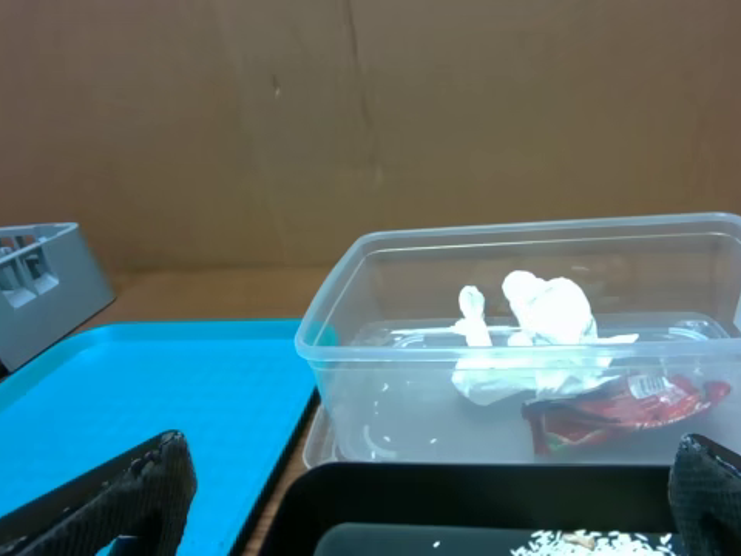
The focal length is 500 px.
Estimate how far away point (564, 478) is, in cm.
26.8
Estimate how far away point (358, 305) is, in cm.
42.3
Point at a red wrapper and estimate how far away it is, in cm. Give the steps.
Pixel: (641, 402)
Opposite edges: (531, 430), (716, 381)
Size in pixels = sqrt((716 - 531)**2 + (430 - 381)**2) = 191 px
True size ~ 10.5 cm
Distance from the camera = focal length * true size / size in pixels = 500 * 10.5 / 191 = 27.5 cm
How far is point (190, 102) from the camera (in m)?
0.59
